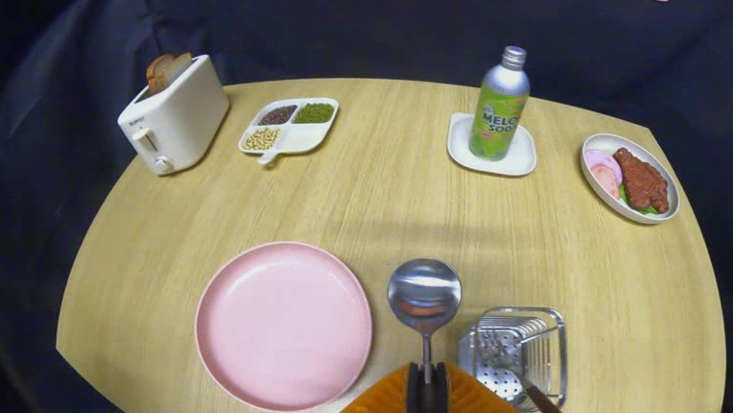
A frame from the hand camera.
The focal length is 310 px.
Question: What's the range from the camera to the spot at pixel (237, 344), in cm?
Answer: 28.8 centimetres

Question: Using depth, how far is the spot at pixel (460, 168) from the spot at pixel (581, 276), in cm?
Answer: 23.3 centimetres

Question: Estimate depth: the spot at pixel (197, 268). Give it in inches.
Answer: 14.3 inches

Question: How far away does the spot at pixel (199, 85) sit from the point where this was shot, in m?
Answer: 0.452 metres

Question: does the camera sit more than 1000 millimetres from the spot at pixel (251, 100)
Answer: no

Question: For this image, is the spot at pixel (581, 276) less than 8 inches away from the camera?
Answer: no

